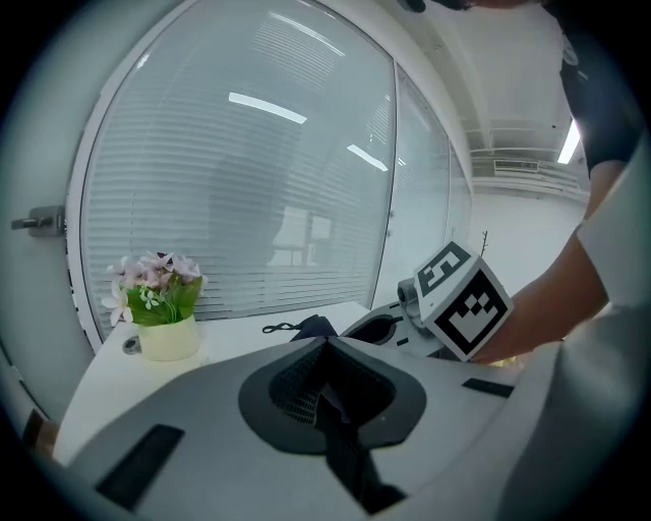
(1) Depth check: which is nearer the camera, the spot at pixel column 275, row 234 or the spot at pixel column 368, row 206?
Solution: spot at pixel column 275, row 234
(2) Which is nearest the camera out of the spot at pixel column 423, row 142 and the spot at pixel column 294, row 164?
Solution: spot at pixel column 294, row 164
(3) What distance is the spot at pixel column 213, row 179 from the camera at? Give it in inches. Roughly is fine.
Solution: 12
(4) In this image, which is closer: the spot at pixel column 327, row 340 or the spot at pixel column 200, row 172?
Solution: spot at pixel column 327, row 340
